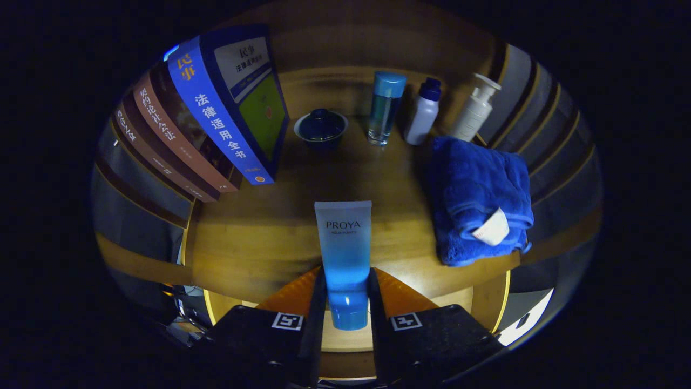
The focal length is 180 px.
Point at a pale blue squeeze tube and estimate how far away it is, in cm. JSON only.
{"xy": [344, 254], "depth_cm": 12.1}
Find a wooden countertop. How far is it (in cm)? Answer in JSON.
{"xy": [259, 243], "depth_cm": 21.2}
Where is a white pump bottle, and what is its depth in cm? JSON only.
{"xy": [475, 109], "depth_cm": 16.4}
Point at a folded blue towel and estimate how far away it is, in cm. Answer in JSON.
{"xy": [478, 197], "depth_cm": 15.9}
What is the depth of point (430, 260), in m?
0.201
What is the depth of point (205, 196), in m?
0.216
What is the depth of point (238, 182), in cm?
24.7
